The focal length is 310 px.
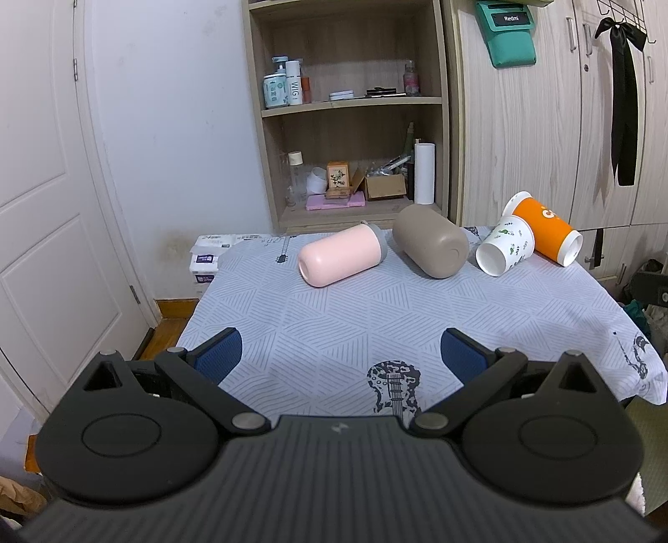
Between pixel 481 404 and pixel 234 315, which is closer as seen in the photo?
pixel 481 404

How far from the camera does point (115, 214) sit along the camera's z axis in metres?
1.155

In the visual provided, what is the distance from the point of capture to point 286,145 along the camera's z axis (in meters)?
1.004

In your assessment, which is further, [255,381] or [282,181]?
[282,181]

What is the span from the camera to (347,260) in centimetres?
40.6

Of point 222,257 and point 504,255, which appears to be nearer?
point 504,255

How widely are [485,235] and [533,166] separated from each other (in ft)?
1.217

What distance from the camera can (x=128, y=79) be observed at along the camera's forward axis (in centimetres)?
91.4

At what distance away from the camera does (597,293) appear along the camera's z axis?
1.080 ft

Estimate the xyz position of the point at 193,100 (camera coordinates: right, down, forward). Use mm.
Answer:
(-551, -597, 990)

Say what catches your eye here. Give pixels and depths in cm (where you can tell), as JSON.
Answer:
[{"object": "black ribbon", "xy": [622, 104]}, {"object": "orange paper cup", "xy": [542, 233], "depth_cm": 41.4}, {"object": "teal pouch", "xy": [511, 33], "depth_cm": 49.4}, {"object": "pink cup", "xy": [340, 259], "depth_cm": 40.2}, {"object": "brown cup", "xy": [430, 242], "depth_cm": 38.2}, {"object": "wooden shelf", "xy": [351, 101], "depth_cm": 70.9}]

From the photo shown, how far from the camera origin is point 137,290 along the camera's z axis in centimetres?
130.8

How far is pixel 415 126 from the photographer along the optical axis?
0.950m

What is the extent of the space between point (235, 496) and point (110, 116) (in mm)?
1503

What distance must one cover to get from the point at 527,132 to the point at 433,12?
15.45 inches

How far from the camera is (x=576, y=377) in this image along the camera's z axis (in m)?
0.071

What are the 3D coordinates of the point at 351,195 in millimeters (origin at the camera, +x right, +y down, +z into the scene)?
(43, -189, 951)

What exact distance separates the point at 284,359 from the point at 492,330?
0.229 metres
